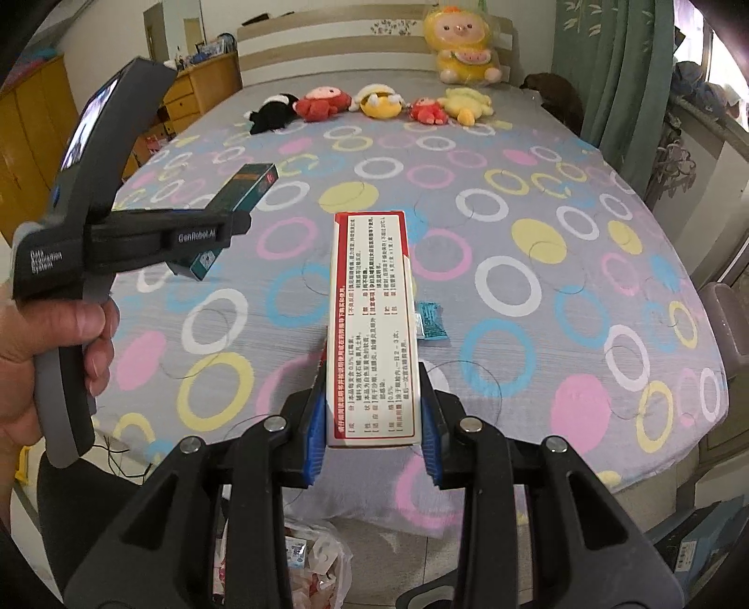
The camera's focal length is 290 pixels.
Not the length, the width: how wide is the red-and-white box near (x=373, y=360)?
31 millimetres.
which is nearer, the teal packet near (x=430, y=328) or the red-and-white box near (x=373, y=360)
The red-and-white box.
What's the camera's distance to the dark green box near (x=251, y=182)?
207 millimetres.
